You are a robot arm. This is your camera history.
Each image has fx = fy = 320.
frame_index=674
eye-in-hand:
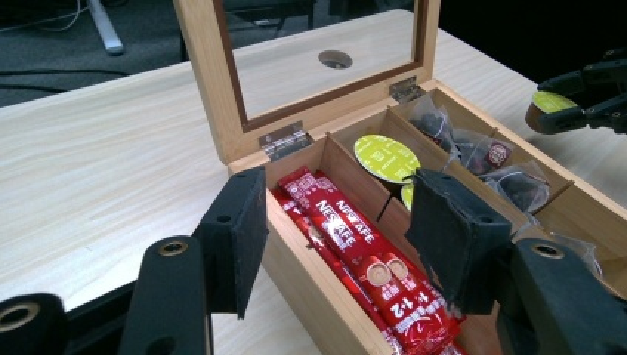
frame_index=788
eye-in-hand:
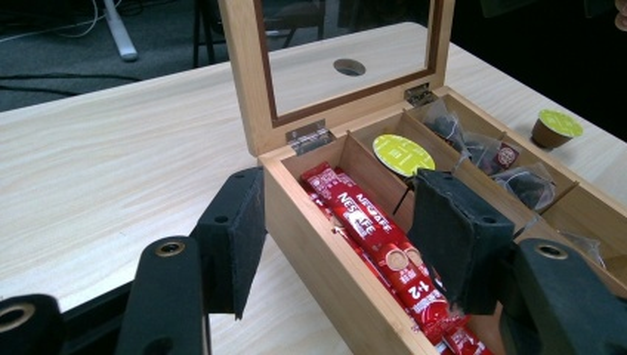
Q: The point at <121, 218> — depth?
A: Approximately 0.268 m.
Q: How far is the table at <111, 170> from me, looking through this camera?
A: Approximately 0.298 m.
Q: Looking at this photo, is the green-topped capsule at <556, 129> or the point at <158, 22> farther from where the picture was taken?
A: The point at <158, 22>.
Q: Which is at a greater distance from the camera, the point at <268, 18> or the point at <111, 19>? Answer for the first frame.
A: The point at <111, 19>.
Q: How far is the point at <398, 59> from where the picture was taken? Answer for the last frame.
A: Approximately 0.301 m.
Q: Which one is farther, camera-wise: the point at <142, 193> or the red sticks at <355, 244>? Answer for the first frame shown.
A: The point at <142, 193>.
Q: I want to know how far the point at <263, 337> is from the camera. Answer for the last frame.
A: Approximately 0.223 m.
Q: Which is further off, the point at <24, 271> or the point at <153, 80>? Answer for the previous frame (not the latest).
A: The point at <153, 80>.
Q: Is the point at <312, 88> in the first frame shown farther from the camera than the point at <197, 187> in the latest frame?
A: No.
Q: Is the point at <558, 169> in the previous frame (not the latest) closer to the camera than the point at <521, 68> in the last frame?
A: Yes.
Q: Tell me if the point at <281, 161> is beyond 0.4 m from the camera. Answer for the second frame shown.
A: No.
